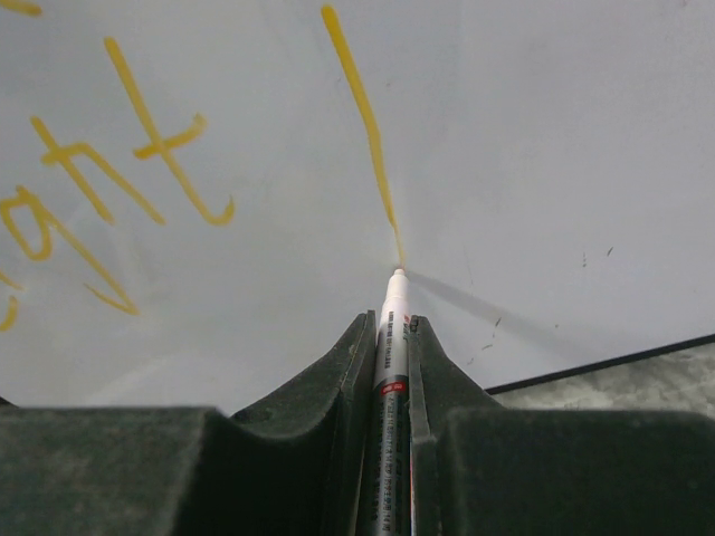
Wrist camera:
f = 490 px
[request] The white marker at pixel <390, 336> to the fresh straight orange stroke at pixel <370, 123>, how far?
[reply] 7.0 cm
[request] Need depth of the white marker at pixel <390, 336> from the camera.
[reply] 13.5 cm
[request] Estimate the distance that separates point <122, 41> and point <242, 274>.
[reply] 9.1 cm
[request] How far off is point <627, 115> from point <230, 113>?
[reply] 12.7 cm
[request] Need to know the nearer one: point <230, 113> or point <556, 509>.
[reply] Point <556, 509>
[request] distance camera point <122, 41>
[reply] 14.9 cm
